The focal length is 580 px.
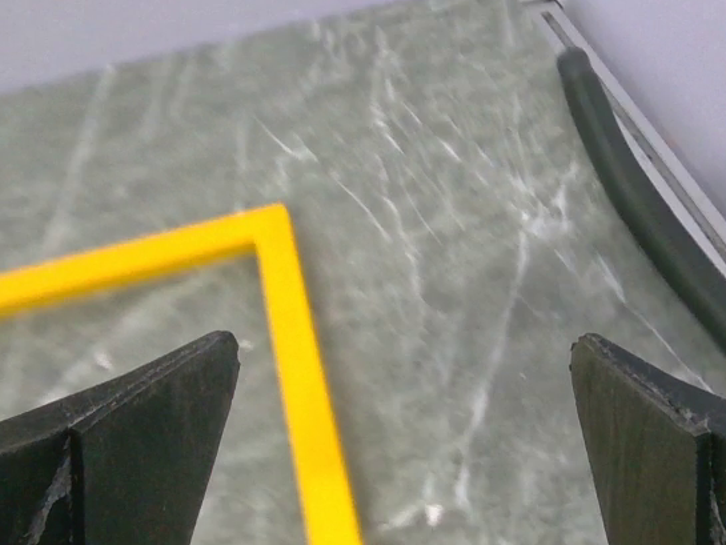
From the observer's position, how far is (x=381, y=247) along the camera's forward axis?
349 millimetres

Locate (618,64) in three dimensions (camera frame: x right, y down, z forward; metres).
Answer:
(0.202, -0.164, 0.435)

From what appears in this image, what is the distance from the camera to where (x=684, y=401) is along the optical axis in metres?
0.089

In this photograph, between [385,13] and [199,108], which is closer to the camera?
[199,108]

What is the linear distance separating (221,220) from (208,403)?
232 millimetres

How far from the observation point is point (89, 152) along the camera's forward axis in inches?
16.52

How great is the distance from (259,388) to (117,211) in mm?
163

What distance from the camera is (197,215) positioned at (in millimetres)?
379

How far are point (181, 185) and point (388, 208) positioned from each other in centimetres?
13.8

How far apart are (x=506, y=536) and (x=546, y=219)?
183mm

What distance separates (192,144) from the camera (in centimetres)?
41.3

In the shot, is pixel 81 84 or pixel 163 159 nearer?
pixel 163 159

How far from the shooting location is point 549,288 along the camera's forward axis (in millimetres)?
320

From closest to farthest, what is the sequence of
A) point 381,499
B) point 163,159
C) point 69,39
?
point 381,499 → point 163,159 → point 69,39

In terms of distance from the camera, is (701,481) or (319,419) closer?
(701,481)

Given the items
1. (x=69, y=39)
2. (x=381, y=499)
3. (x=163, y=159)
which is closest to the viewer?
(x=381, y=499)

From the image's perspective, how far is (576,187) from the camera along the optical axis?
35.5 centimetres

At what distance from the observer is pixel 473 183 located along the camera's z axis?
0.367m

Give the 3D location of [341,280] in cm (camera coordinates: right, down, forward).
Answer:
(-1.1, 0.5, 34.0)

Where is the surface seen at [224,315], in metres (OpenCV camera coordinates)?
(-0.077, 0.024, 0.337)

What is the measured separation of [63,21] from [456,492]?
41.6 centimetres

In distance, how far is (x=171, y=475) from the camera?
0.381 ft

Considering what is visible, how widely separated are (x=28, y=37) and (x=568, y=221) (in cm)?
40.0
